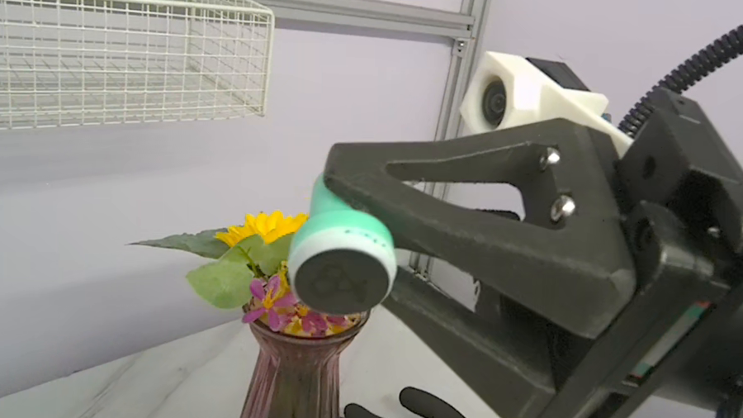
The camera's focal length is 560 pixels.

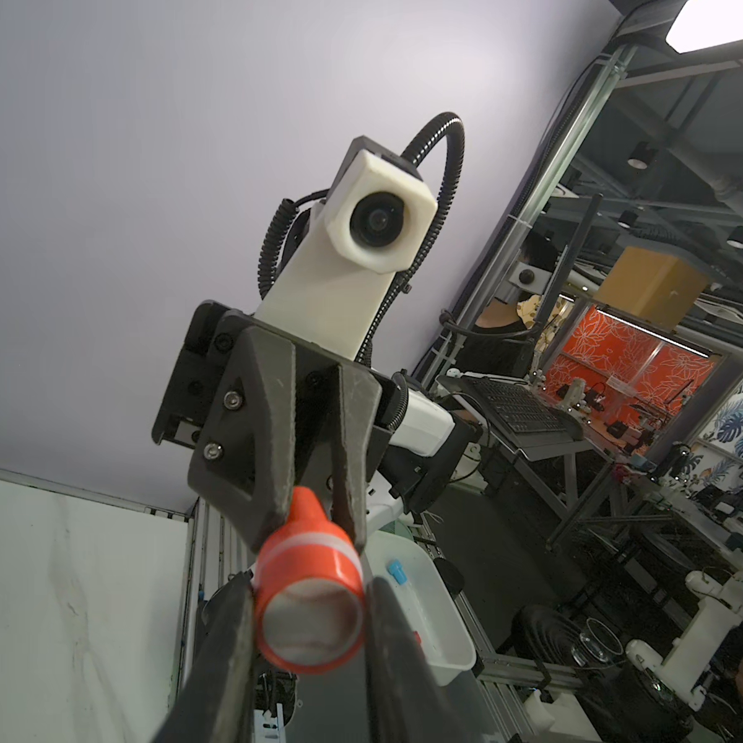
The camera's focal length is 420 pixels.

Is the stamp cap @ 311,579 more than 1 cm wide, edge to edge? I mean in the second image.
yes
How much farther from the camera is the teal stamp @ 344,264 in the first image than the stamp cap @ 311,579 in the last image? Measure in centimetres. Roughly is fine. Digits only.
5
